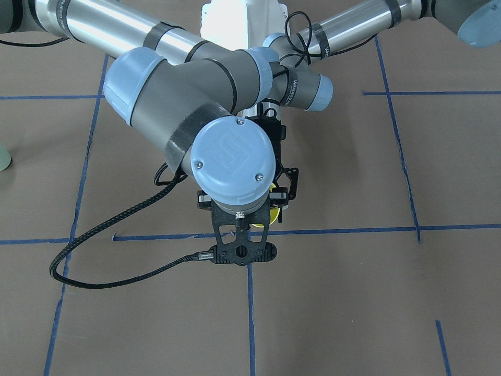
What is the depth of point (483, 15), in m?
0.668
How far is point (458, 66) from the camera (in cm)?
107.4
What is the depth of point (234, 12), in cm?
93.3
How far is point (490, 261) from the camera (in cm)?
83.2
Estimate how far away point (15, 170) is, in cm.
87.7
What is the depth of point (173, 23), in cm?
108.8
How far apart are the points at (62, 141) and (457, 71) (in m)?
1.116
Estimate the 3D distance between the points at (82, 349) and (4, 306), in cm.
19.5
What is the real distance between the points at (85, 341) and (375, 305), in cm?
60.5
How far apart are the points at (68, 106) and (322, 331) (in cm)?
85.6
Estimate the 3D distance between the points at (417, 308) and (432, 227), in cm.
19.8
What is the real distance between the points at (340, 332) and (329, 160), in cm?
41.2
